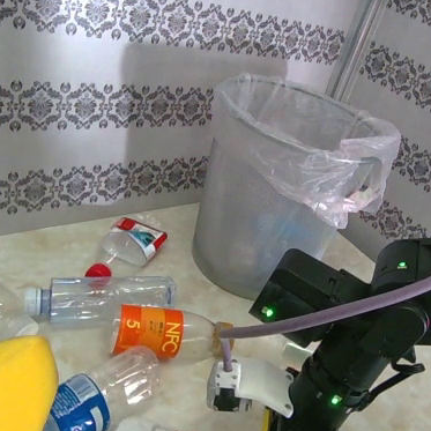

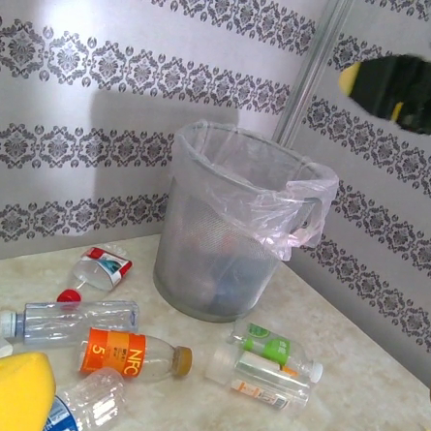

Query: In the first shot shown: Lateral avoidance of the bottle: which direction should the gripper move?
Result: right
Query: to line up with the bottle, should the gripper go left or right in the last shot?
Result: left
